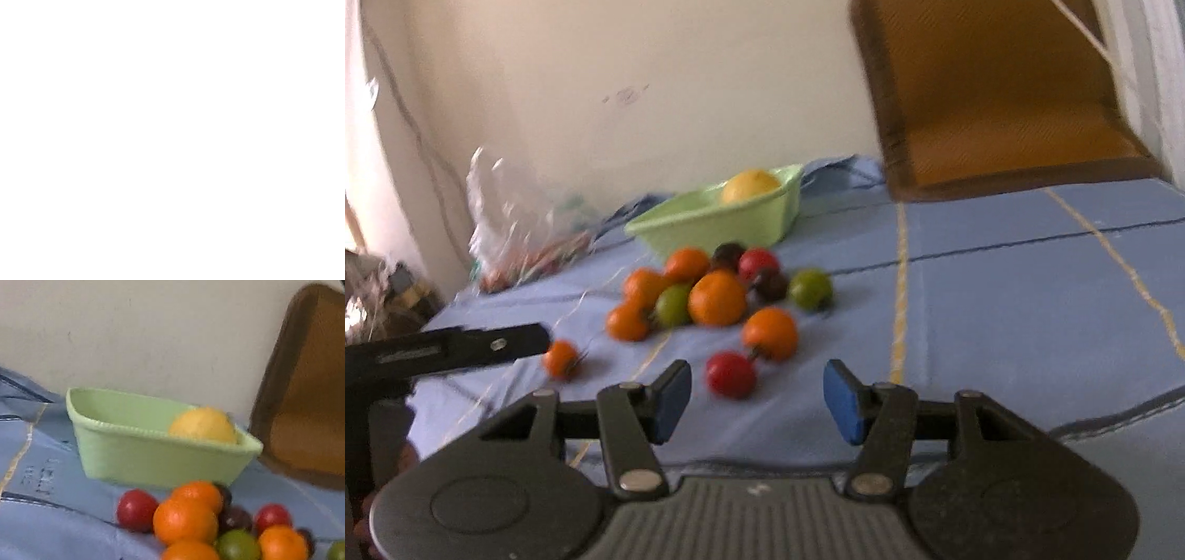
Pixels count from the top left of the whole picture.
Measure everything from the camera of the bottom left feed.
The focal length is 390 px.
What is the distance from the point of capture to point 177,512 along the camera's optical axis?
22.7cm

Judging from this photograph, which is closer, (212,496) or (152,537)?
(152,537)

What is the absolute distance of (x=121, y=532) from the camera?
245mm

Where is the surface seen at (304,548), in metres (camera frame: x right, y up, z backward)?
(0.088, -0.081, -0.237)

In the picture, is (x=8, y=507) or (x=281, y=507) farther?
(x=281, y=507)

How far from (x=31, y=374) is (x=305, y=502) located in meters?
0.359

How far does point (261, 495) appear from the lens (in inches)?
14.93

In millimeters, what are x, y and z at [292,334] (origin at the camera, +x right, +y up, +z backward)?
(165, 123, -523)

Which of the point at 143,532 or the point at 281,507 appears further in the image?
the point at 281,507

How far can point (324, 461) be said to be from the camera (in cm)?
54.6

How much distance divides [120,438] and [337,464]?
382mm

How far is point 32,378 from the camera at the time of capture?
47.9cm

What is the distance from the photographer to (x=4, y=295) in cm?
43.6

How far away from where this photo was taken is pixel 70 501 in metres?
0.270

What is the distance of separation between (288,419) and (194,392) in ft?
0.484

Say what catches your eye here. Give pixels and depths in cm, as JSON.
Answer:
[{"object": "large yellow citrus fruit", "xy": [202, 425], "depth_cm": 35.5}, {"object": "pale green basin", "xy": [139, 458], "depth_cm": 30.7}]

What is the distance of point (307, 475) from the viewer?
18.73 inches

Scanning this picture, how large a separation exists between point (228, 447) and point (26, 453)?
0.176 meters
